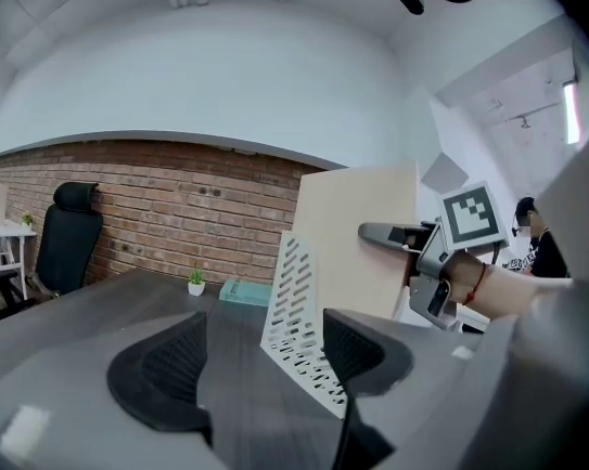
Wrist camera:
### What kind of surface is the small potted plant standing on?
It is standing on a dark grey tabletop.

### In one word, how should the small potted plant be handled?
Gently

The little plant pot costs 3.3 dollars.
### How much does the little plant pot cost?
3.3 dollars

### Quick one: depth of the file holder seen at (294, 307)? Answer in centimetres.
32.8 cm

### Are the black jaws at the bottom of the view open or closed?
The jaws are open, with a gap between them.

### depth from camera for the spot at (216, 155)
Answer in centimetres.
71.0 cm

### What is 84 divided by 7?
84 divided by 7 is 12.

